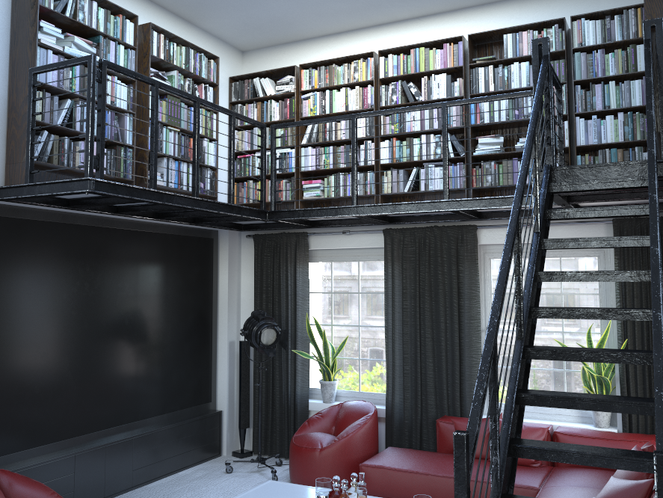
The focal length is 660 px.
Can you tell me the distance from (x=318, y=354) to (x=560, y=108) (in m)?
3.40

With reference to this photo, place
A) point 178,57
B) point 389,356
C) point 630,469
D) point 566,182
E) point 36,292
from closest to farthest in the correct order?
point 630,469 → point 566,182 → point 36,292 → point 178,57 → point 389,356

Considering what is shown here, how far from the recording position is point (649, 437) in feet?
17.5

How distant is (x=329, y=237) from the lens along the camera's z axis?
276 inches

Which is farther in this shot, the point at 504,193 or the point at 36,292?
the point at 504,193

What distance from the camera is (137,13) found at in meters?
6.05

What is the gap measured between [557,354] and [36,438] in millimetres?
4043

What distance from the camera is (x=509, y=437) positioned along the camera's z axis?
2.67m

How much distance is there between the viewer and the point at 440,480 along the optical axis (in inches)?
208

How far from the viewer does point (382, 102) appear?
6.53 m

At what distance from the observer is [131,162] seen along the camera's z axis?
555 cm

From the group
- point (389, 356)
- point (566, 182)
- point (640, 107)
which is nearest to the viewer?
point (566, 182)

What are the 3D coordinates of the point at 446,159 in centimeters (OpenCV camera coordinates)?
(96, -74, 552)

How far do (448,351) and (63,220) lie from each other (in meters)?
3.63

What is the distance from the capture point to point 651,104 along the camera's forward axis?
11.0ft

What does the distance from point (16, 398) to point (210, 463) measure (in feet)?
8.05

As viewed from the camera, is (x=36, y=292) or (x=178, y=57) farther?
(x=178, y=57)

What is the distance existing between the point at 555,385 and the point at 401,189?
2276mm

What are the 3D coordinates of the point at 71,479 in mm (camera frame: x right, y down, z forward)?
(-2089, 1850, 5325)

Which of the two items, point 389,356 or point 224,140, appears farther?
point 224,140

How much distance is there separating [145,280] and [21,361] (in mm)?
1483

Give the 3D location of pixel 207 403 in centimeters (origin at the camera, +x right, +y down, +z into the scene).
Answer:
(-132, 164, 706)

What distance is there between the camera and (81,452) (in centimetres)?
541
